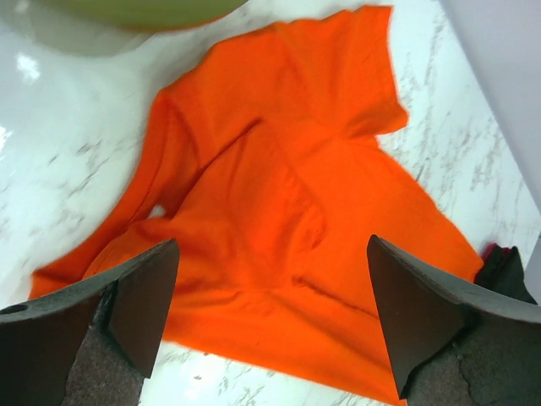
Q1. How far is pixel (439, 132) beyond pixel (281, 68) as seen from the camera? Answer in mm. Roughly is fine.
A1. Roughly 179 mm.

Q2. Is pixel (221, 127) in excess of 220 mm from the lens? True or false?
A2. true

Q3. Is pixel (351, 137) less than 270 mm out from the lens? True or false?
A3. false

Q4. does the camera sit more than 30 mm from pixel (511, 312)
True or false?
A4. true

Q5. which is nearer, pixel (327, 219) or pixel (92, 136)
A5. Pixel (92, 136) is closer.

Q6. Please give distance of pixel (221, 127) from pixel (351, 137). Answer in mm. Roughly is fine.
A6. I get 167 mm.

